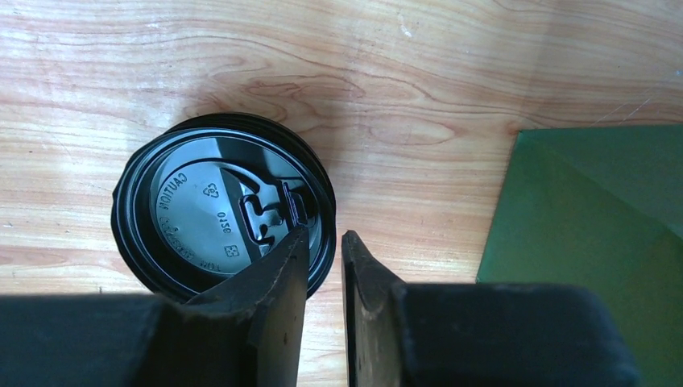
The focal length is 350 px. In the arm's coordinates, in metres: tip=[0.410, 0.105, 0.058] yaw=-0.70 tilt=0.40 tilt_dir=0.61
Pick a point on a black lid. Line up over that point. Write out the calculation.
Black lid: at (224, 183)
Going straight down, the gripper lands at: (323, 227)
Error right in the picture ≈ -0.041 m
Error up in the picture ≈ 0.021 m
Picture right, in the arm's axes = (cos(yaw), sin(yaw)) = (cos(-0.70), sin(-0.70)) = (0.765, -0.644)
Picture up, in the arm's axes = (-sin(yaw), cos(yaw)) = (0.644, 0.765)
Move = error right × picture right + error up × picture up = -0.041 × (0.765, -0.644) + 0.021 × (0.644, 0.765) = (-0.018, 0.042) m
New position = tip + move = (0.410, 0.105) + (-0.018, 0.042) = (0.392, 0.147) m
Distance to move = √((-0.018)² + 0.042²) = 0.046 m
Lined up before moving (within 0.02 m)? 0.046 ≥ 0.02, so no
